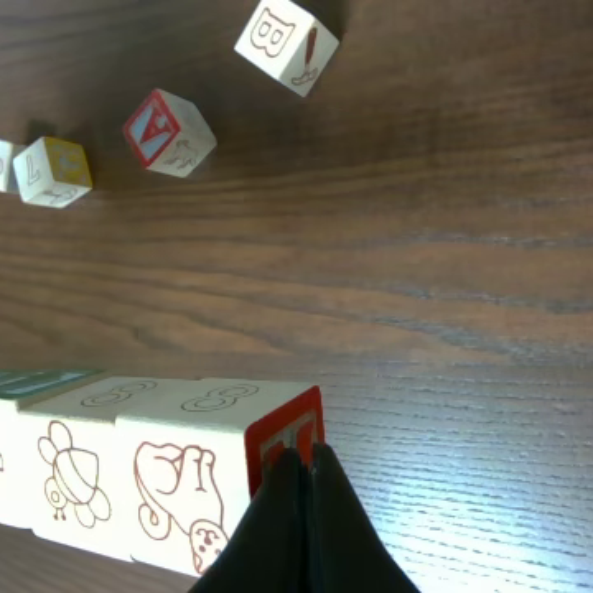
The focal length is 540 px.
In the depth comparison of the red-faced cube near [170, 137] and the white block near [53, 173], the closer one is the red-faced cube.
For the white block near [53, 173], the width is 4.1 cm.
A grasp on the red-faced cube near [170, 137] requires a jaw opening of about 4.0 cm.
